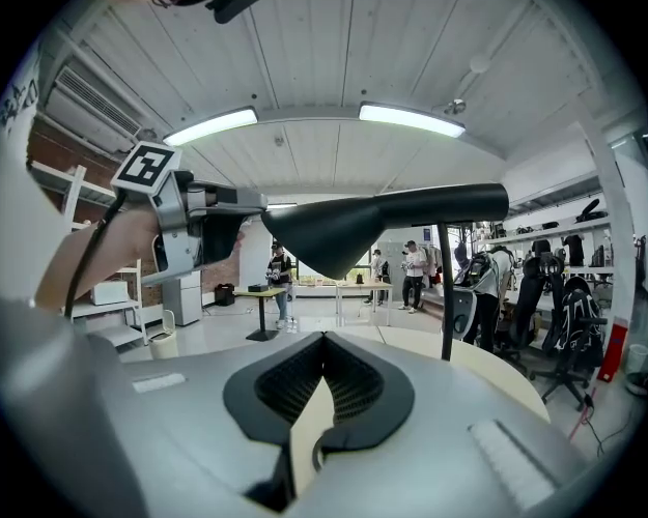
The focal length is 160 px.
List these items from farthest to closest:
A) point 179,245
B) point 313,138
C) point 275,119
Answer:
point 313,138
point 275,119
point 179,245

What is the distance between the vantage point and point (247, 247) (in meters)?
4.072

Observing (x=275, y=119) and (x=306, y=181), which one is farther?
(x=306, y=181)

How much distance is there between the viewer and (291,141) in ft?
5.431

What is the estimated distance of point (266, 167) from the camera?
217.2 centimetres

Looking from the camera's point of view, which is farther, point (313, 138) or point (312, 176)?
point (312, 176)

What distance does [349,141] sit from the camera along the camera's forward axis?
5.407 ft

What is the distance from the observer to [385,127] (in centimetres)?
137.3

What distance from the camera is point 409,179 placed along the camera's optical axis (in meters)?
2.383

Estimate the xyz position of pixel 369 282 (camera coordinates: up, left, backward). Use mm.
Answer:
(-407, -792, -2639)

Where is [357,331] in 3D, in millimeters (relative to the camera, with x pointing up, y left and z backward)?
(-351, -161, -713)

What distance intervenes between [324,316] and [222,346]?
5.671ft

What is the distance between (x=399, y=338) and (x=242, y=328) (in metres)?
2.283

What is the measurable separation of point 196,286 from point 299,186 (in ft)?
8.249

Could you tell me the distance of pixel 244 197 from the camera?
0.159 metres

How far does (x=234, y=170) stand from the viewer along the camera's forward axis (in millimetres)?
2163

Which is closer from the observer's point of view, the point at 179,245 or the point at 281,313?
the point at 179,245

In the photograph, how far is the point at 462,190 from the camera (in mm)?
108

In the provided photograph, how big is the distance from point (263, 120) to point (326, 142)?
824 mm

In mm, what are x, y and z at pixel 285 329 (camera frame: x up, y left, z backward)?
(-1057, 571, -2180)

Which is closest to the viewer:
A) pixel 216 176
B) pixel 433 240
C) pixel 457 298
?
pixel 457 298

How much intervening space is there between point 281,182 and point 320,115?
172.8 cm

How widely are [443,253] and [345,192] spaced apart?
2921 millimetres
